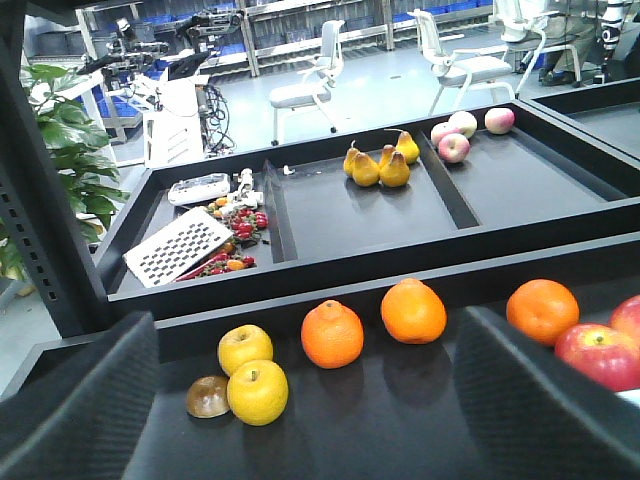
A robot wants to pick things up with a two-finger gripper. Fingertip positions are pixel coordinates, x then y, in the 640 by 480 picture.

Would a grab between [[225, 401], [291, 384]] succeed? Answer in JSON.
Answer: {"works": true}

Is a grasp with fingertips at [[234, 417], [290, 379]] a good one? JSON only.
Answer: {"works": true}

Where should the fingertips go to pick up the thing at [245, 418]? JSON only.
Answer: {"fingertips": [[226, 405], [291, 383]]}

